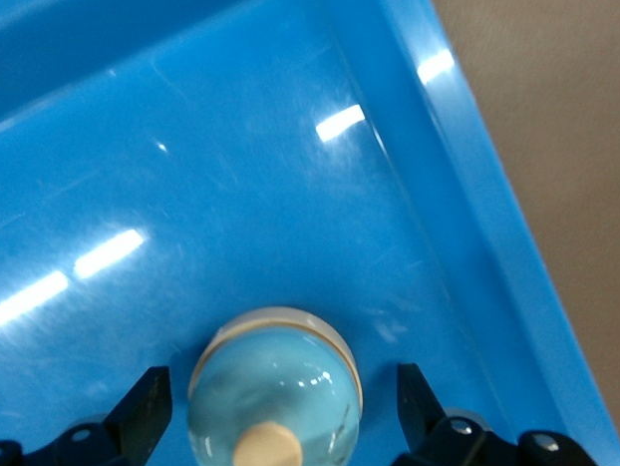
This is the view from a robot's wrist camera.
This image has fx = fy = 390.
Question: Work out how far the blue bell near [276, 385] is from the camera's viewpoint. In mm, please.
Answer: 117mm.

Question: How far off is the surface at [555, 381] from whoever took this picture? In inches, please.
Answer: 4.8in.

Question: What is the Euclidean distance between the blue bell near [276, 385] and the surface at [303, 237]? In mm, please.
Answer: 54mm.

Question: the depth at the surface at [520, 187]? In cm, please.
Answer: 15.1cm.

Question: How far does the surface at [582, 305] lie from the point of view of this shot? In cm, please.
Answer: 15.5cm.

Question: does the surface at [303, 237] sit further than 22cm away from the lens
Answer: No.

